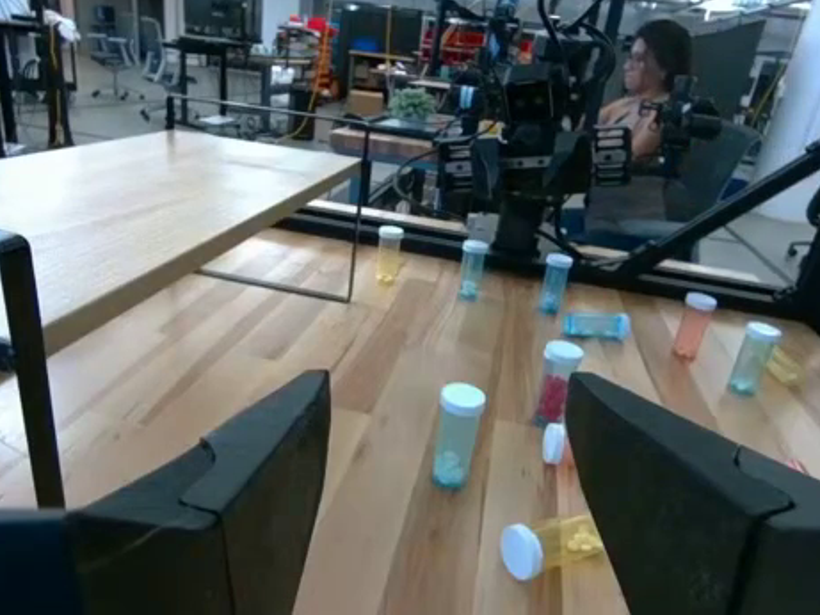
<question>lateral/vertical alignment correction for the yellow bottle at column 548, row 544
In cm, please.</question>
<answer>Move 6.7 centimeters right and 17.9 centimeters down to align with the yellow bottle at column 548, row 544.</answer>
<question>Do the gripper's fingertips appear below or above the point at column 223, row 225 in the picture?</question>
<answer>In the picture, the gripper's fingertips are below the point at column 223, row 225.</answer>
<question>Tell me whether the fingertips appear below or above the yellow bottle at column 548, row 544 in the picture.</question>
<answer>The fingertips appear above the yellow bottle at column 548, row 544 in the picture.</answer>
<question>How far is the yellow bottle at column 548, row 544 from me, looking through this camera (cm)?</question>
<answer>The yellow bottle at column 548, row 544 sits about 31.6 centimeters away.</answer>
